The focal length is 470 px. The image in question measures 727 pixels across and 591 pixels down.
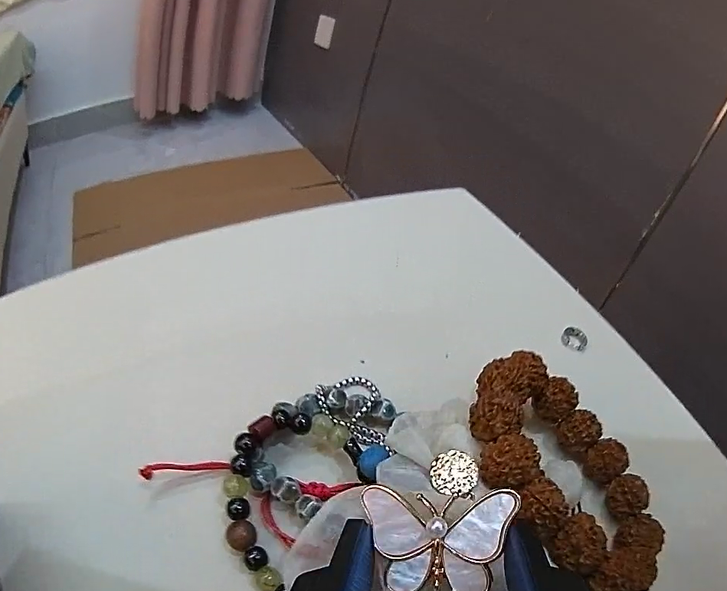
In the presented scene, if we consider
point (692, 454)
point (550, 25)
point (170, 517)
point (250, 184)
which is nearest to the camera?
point (170, 517)

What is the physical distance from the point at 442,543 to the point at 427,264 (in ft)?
0.545

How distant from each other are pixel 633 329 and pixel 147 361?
59.8cm

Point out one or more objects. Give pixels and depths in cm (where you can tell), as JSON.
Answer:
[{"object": "pearly butterfly brooch", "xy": [439, 540], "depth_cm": 10.3}, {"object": "small silver ring", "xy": [575, 339]}, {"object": "white table", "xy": [126, 368], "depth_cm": 17.1}, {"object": "brown seed-bead bracelet", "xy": [565, 475]}]

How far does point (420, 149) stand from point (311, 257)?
0.731 m

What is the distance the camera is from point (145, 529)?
0.126 m

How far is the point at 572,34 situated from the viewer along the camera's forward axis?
56.0 cm

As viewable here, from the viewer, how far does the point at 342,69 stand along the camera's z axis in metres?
1.094

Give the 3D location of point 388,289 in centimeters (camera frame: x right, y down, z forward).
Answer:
(1.2, -0.3, 22.9)

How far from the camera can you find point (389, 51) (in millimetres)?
929

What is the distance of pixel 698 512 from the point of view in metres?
0.154

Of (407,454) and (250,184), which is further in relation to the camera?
(250,184)

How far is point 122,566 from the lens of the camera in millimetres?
115

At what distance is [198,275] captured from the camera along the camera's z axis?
216mm

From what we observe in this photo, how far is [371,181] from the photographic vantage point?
1.081m

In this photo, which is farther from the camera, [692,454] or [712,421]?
[712,421]

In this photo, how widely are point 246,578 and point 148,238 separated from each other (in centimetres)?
95.8

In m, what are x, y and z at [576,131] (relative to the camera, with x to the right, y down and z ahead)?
(0.285, -0.248, 0.597)
